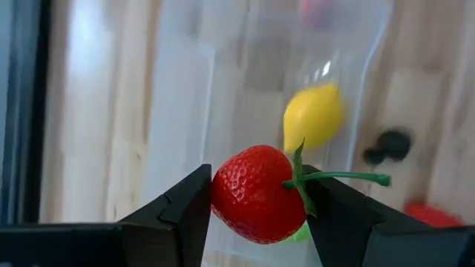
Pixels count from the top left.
In which direction, left or right, would the yellow lemon @ column 314, row 115 travel across the frame if it were taken away from the middle?
A) left B) right
Answer:
B
Within the frame, could more equal-width items be lined up side by side to the left of the yellow lemon @ column 314, row 115 than to its right?
A) yes B) no
Answer:
A
